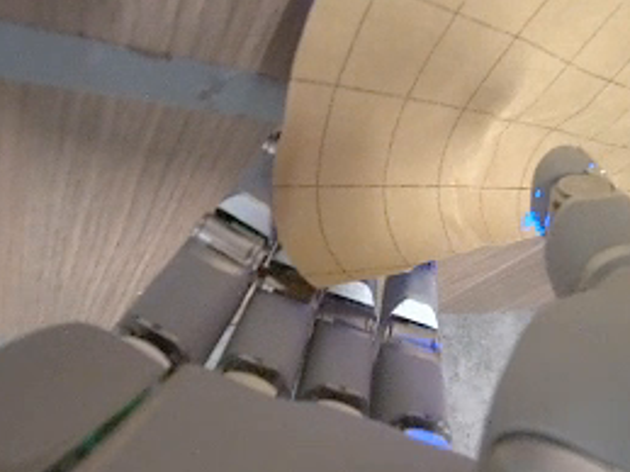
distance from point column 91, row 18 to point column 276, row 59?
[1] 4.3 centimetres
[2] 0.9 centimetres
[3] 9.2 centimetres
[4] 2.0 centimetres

[1]

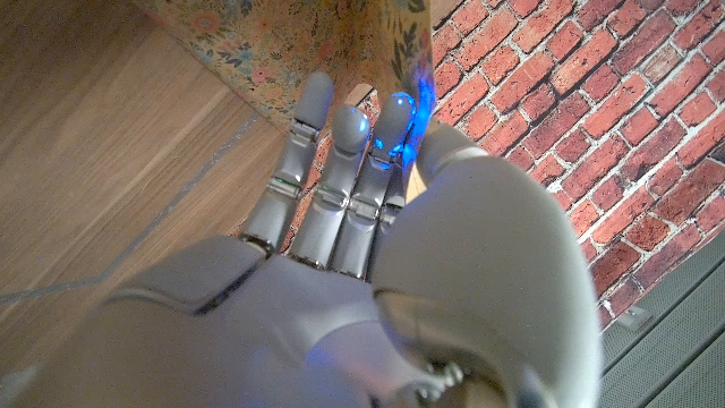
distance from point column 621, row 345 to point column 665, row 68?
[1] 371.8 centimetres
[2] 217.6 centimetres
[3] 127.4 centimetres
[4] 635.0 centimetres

[3]

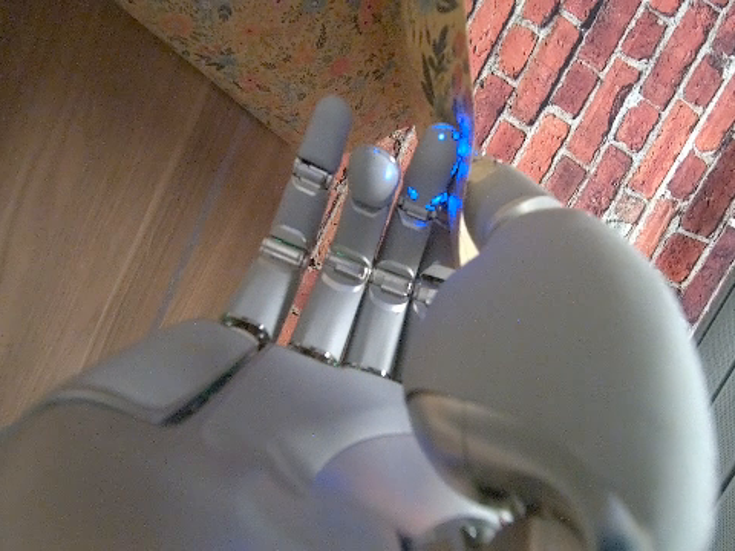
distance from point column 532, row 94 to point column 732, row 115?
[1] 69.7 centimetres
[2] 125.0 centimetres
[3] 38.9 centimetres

[3]

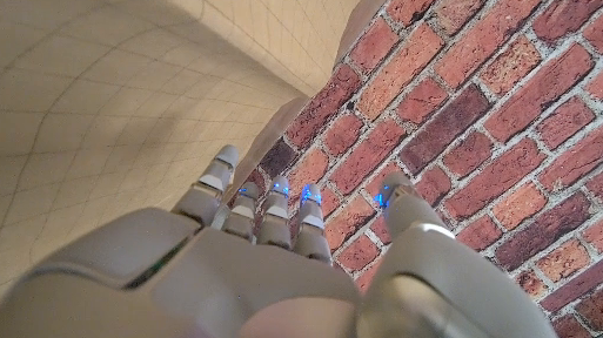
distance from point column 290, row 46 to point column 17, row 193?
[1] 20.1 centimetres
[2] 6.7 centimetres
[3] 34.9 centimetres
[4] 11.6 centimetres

[1]

